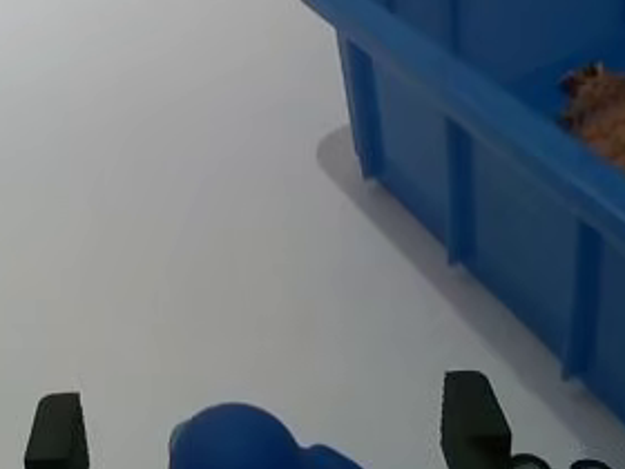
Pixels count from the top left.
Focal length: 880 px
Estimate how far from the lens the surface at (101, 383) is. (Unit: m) Maybe 0.232 metres.
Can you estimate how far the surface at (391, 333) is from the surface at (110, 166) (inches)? Just about 4.7 inches.
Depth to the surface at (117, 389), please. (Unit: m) About 0.230 metres from the camera.
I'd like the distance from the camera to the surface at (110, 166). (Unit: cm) Roughly 29.9 centimetres from the viewpoint.
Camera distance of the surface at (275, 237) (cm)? Around 26.6 centimetres.
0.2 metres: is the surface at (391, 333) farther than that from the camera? Yes.
